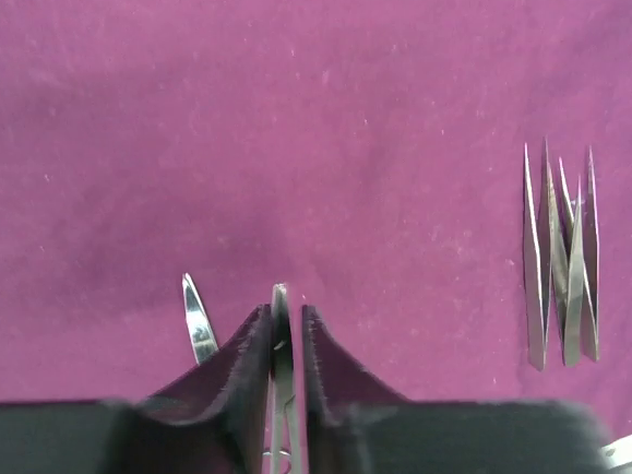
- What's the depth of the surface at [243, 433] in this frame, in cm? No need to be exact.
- Maybe 7 cm.
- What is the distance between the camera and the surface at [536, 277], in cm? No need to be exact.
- About 22 cm.
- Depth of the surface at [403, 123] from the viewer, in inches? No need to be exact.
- Maybe 7 in.
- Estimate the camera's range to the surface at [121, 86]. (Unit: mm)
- It's roughly 149 mm from the lens.
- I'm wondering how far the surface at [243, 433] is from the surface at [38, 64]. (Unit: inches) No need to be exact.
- It's about 5 in.
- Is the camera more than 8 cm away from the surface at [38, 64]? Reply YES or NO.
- YES
